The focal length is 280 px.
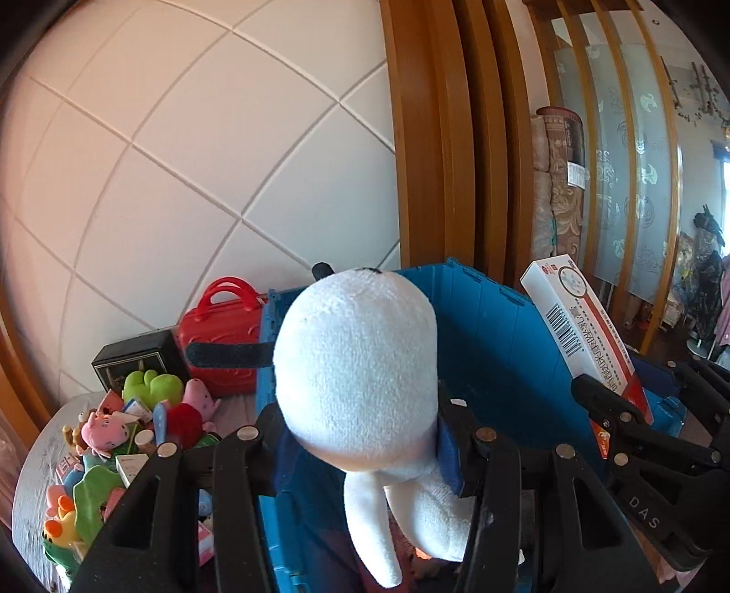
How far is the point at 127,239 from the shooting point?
1.797ft

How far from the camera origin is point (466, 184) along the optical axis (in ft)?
2.21

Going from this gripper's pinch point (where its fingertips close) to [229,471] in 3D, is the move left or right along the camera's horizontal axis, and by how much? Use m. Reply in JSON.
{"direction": "left", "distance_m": 0.036}

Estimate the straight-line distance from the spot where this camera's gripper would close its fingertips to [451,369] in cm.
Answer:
51.1

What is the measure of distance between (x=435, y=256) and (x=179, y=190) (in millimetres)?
731

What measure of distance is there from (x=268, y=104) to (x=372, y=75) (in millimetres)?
307

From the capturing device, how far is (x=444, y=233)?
75.5 cm

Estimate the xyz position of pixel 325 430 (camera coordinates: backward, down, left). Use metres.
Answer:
(-0.085, 0.040, 0.012)

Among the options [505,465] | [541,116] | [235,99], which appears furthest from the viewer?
[541,116]

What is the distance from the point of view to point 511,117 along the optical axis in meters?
0.64

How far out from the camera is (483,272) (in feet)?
2.71

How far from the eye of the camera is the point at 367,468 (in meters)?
0.09

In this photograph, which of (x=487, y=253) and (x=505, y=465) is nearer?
(x=505, y=465)

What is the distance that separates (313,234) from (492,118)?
627mm

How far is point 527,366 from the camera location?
388 millimetres

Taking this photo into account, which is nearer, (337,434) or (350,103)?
(337,434)

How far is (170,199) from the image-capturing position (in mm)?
568

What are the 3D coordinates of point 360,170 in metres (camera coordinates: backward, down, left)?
(-0.713, -0.382, 0.007)

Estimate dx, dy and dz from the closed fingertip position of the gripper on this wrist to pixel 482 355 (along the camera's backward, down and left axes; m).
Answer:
(-0.371, 0.056, -0.230)

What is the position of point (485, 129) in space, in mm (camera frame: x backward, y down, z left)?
(-624, -506, -346)

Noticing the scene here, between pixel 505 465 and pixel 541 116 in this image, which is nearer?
pixel 505 465

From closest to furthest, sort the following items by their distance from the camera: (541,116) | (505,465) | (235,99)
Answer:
(505,465) → (235,99) → (541,116)

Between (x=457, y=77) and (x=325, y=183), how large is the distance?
48.2 cm

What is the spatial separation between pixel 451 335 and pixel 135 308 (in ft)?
2.84

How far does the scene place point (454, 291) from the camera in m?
0.57

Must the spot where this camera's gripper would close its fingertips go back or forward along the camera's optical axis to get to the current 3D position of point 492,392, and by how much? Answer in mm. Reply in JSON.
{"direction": "forward", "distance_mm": 342}

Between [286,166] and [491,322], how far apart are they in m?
0.61
